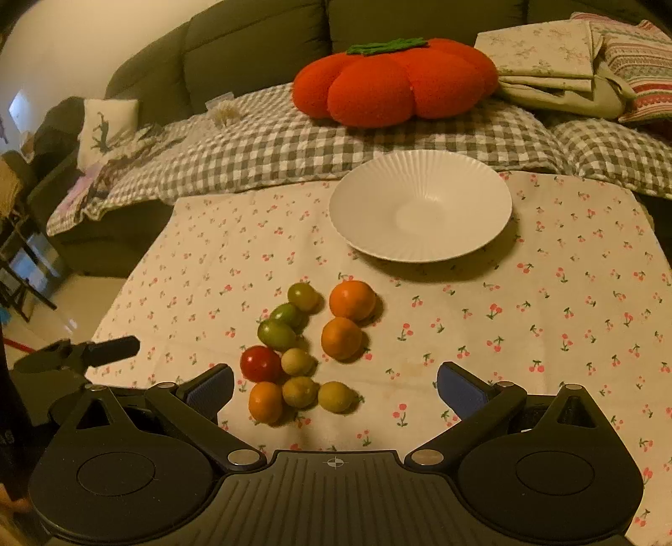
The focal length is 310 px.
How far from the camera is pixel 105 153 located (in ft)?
3.167

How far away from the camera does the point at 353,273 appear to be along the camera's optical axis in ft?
1.100

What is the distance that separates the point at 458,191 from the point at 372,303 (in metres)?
0.195

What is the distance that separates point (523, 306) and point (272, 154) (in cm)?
43.3

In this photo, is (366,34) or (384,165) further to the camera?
(366,34)

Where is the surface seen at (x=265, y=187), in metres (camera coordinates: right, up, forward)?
(-0.121, 0.173, 0.499)

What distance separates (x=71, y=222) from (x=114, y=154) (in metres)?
0.289

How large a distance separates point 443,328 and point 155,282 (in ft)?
1.343

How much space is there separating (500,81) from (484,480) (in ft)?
2.158

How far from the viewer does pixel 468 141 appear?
0.389 m

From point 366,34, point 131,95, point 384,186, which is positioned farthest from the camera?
point 131,95

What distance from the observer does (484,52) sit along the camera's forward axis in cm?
48.6

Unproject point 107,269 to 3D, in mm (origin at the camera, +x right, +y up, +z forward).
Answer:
(-930, 86, 1021)

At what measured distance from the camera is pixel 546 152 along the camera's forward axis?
0.343 metres

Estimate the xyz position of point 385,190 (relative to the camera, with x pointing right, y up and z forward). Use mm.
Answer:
(63, 131, 389)

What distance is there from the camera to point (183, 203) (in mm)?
533

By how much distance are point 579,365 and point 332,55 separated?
1.937 feet

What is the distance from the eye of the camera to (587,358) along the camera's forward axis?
0.206 metres

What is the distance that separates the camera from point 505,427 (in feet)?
0.229

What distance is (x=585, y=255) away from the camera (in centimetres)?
26.8

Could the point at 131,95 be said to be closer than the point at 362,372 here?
No

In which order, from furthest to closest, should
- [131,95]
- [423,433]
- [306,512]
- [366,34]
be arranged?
[131,95] > [366,34] > [423,433] > [306,512]

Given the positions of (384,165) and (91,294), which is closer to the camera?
(384,165)
